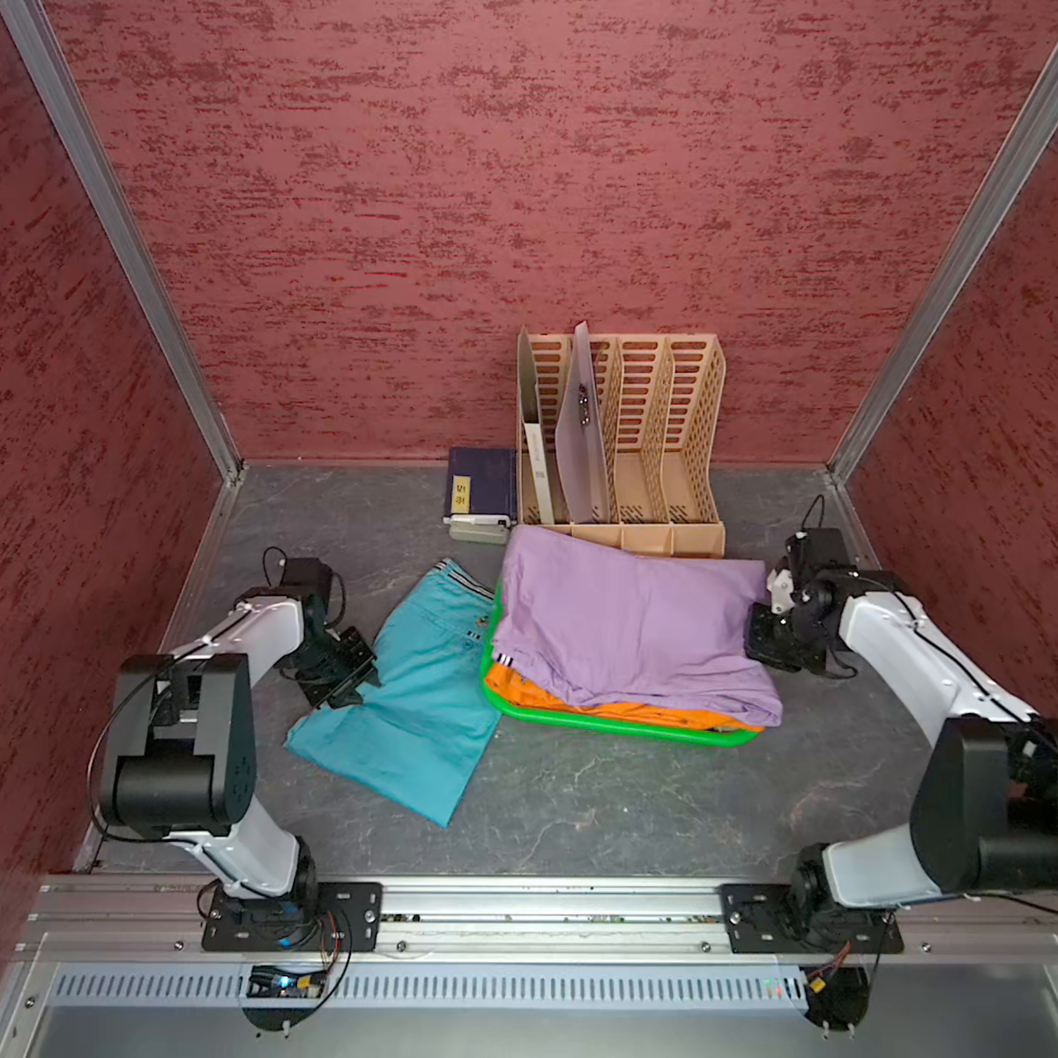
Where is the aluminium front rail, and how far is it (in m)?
(996, 967), 0.773 m
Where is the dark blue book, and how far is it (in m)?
(485, 477), 1.218 m
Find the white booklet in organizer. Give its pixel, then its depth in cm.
(539, 470), 92.6 cm
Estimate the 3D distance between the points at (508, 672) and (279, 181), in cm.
72.2
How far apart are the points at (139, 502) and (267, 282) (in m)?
0.389
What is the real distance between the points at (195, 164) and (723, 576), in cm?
91.3
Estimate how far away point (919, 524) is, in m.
1.052
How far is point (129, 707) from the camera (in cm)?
47.7
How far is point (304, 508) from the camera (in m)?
1.169
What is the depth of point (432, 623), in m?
0.977
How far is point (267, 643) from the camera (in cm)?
60.6
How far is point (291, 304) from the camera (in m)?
1.009
